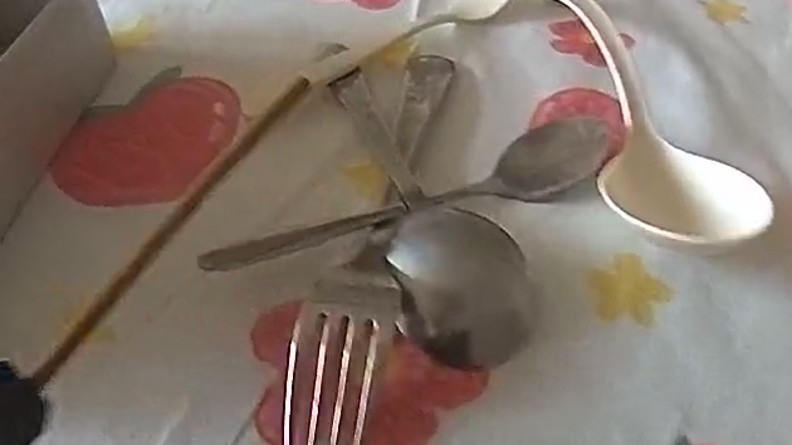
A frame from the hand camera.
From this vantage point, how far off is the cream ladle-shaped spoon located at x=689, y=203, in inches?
about 9.3 in

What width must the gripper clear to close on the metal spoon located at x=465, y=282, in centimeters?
about 3.8 cm

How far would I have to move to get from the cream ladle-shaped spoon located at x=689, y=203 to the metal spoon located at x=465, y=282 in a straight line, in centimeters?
about 8.7 cm

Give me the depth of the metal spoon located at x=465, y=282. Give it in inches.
about 8.6 in

